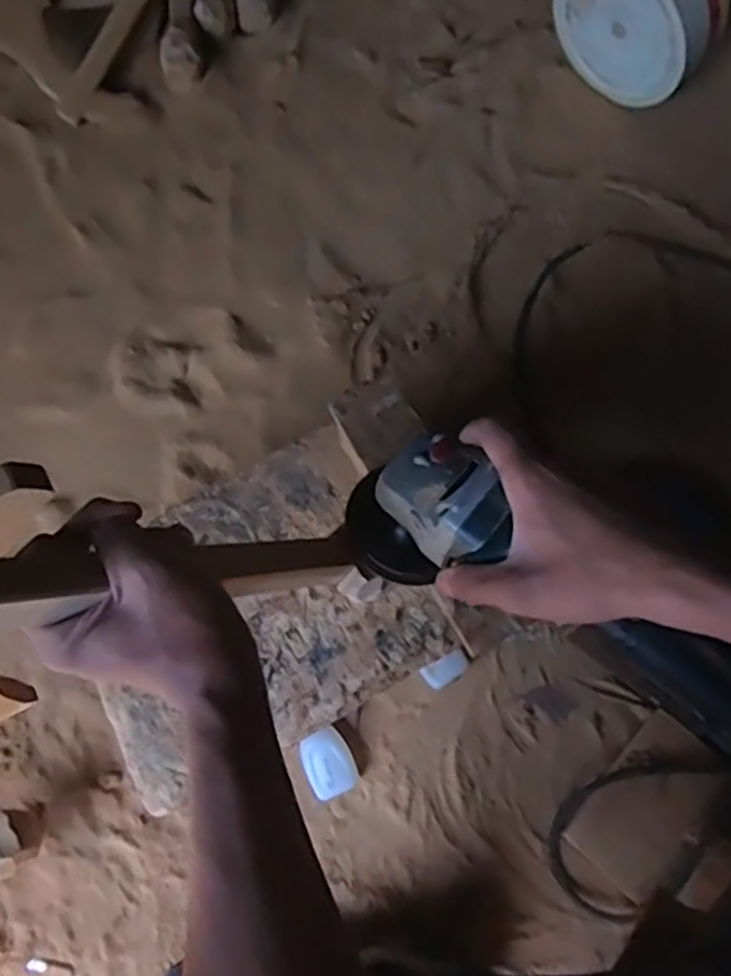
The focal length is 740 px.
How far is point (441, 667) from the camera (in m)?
0.698
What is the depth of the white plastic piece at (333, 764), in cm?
69.4
